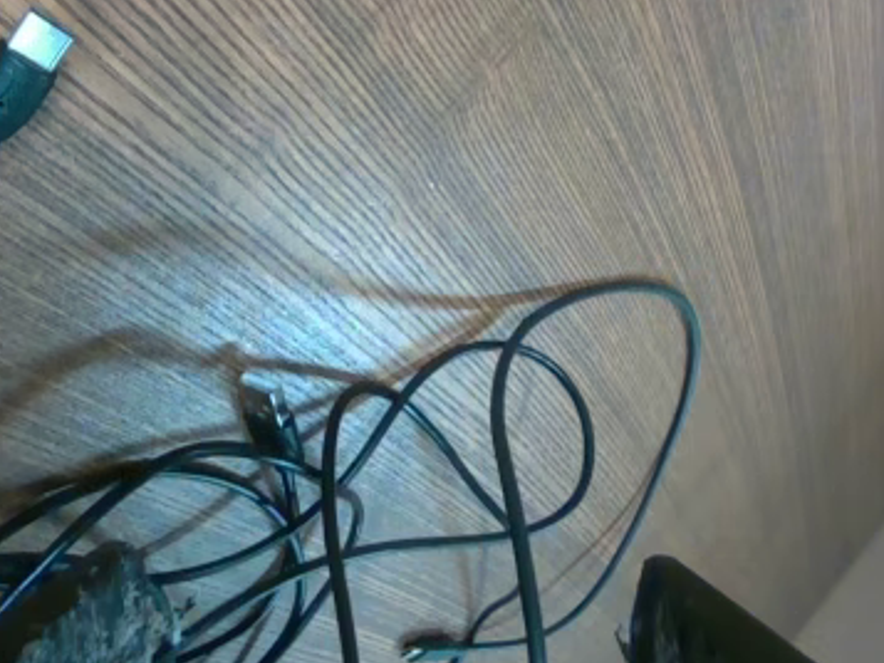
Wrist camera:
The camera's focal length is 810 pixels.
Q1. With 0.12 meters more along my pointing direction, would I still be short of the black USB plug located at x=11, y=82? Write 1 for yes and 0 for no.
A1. 0

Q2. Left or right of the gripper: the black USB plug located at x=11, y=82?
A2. left

